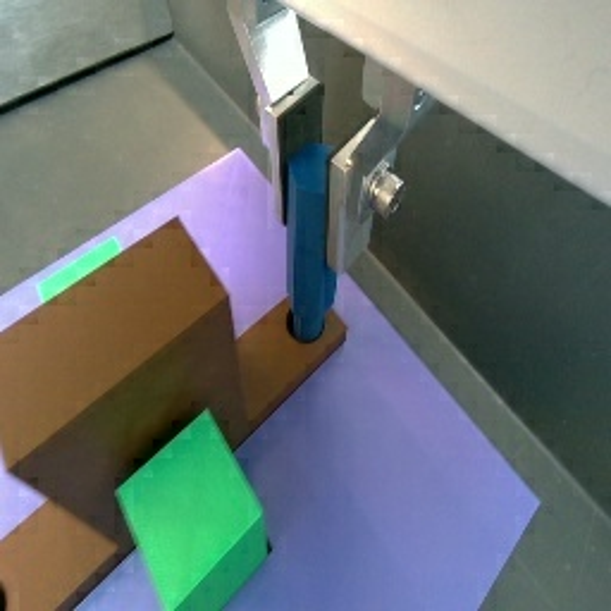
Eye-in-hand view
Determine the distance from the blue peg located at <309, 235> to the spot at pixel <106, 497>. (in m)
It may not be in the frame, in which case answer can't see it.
0.09
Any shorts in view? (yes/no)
no
